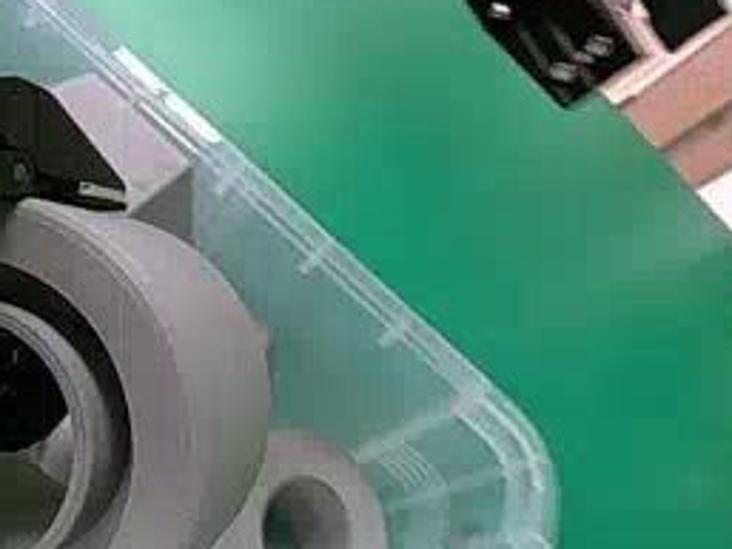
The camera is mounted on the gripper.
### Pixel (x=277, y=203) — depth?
Around 255 mm.

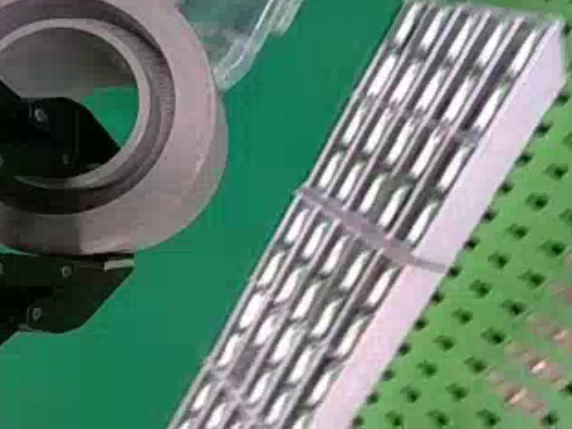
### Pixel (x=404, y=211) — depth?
Around 519 mm.

